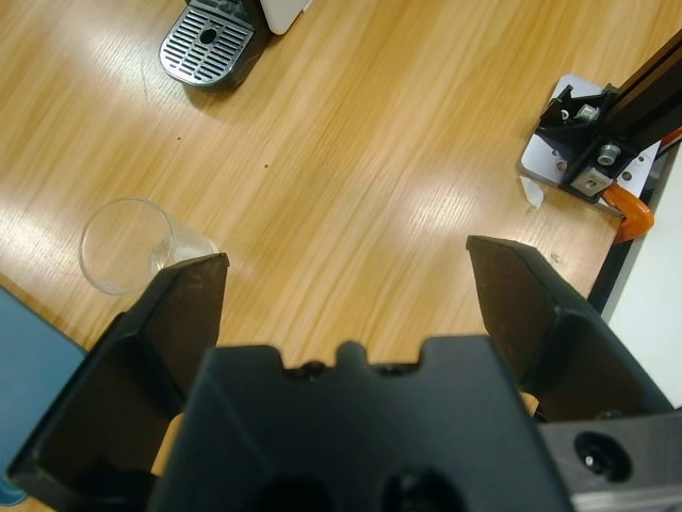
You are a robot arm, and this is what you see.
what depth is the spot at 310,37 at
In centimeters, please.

33.3

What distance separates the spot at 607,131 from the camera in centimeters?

25.7

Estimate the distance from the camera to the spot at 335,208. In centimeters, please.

30.9

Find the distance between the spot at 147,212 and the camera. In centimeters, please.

26.1

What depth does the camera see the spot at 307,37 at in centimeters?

33.4

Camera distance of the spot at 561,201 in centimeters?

29.8

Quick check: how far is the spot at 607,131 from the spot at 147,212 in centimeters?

38.5

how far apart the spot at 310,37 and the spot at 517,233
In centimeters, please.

29.2

